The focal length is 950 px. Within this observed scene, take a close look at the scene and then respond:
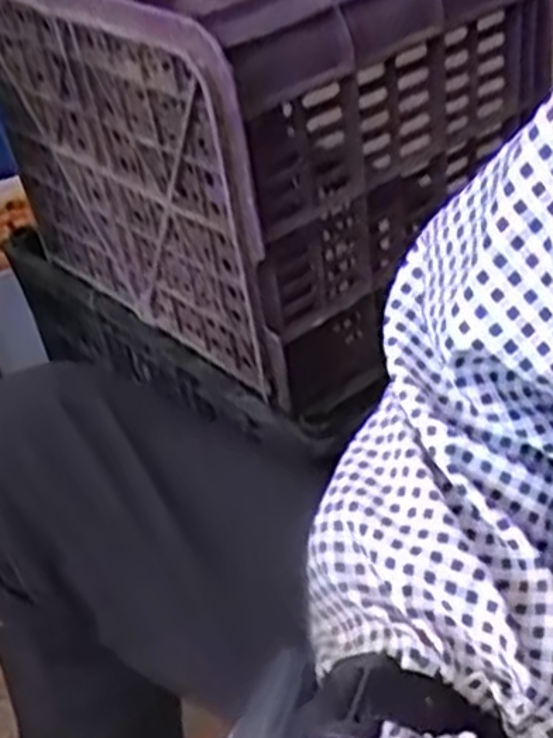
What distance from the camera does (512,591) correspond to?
32.9 centimetres

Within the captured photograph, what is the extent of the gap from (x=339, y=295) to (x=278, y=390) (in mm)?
86

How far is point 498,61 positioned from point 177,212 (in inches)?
10.73

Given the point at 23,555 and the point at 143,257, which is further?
the point at 143,257

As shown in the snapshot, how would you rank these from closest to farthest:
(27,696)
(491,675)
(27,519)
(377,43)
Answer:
1. (491,675)
2. (27,519)
3. (27,696)
4. (377,43)

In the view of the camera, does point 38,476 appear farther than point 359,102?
No

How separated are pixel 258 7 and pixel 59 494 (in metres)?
0.337

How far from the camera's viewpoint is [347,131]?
2.164ft

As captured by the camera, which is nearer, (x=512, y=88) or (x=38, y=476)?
(x=38, y=476)

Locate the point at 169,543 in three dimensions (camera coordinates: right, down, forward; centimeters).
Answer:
(-5.7, 9.4, 51.1)

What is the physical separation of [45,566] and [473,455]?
239 mm

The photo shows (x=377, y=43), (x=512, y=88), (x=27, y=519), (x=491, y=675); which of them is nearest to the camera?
(x=491, y=675)

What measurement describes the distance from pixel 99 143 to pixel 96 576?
38.4cm

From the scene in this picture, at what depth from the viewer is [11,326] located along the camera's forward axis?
108.5 cm

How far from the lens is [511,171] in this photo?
0.320m

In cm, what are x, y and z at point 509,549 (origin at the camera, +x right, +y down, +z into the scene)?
(8.4, 6.5, 33.4)

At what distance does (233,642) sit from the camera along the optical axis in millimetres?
527

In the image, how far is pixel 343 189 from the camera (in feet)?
2.240

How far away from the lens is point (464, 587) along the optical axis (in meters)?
0.318

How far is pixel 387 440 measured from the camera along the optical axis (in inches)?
15.07

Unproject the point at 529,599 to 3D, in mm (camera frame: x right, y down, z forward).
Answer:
(88, 80, 323)

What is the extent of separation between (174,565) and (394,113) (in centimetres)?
36.0

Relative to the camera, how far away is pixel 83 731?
52.6 centimetres
